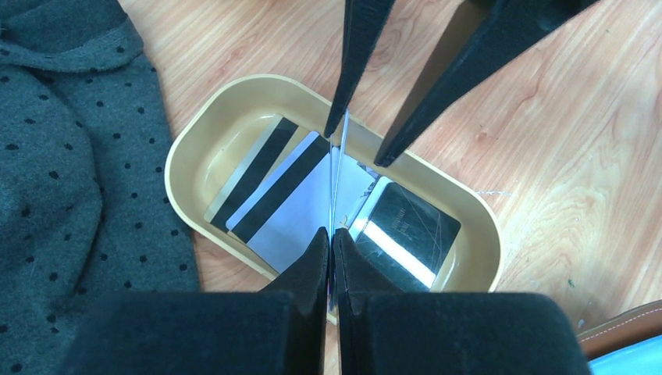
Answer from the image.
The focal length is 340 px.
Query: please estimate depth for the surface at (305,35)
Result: 26 centimetres
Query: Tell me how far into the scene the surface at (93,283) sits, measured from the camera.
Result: 19 centimetres
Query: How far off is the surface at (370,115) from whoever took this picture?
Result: 25 centimetres
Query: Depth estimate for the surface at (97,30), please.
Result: 21 centimetres
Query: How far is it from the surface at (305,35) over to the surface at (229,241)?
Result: 17 centimetres
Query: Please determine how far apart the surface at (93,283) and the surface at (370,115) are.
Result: 20 centimetres
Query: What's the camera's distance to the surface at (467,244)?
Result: 21 centimetres
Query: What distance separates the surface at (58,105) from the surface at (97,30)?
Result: 5 centimetres
